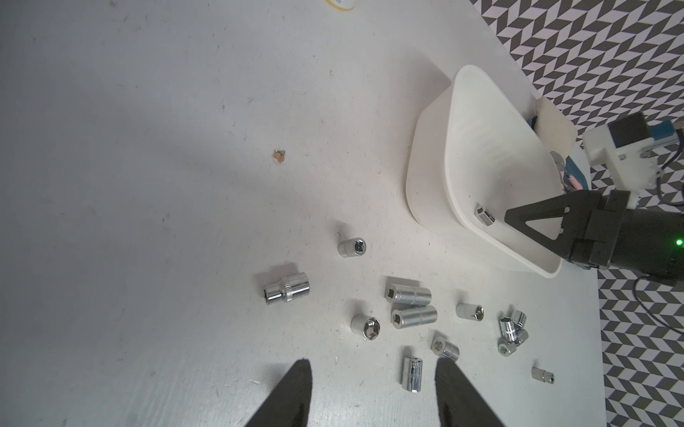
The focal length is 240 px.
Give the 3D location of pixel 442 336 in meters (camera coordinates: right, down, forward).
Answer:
(0.097, 0.119, 0.271)

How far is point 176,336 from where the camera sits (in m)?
0.144

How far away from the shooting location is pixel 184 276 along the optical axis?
15.0 centimetres

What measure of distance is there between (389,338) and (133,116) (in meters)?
0.251

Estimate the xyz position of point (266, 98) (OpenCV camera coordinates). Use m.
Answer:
(-0.072, -0.095, 0.193)

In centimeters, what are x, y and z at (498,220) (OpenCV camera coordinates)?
(21.4, -0.5, 36.1)

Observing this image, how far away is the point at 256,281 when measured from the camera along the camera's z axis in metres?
0.172

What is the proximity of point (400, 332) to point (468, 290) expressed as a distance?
0.124 m

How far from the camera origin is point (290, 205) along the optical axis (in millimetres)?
192

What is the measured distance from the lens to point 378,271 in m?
0.233

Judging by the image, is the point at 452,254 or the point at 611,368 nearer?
the point at 452,254

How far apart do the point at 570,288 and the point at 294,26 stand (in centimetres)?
62.6

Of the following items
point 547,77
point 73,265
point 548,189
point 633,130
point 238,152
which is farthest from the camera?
point 547,77

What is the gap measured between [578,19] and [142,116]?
0.646 meters

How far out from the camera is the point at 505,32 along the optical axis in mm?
451

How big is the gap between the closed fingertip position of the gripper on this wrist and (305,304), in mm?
103

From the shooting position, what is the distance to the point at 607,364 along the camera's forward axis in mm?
564

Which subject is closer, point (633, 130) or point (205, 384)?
point (205, 384)

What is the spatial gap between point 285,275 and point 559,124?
59.6cm

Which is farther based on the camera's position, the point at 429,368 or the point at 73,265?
the point at 429,368

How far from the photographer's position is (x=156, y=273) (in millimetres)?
143

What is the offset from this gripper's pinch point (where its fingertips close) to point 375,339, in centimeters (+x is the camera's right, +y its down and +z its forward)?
(1.8, 5.0, 12.7)

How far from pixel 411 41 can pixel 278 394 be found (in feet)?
1.204

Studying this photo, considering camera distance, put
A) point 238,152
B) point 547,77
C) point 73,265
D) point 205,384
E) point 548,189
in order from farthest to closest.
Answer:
point 547,77 → point 548,189 → point 238,152 → point 205,384 → point 73,265

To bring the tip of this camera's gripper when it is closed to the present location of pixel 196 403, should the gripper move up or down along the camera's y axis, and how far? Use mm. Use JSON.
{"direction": "down", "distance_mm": 52}

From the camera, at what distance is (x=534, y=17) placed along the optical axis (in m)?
0.424

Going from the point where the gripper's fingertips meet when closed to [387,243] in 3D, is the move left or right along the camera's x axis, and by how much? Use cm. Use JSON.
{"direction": "right", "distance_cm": 3.2}
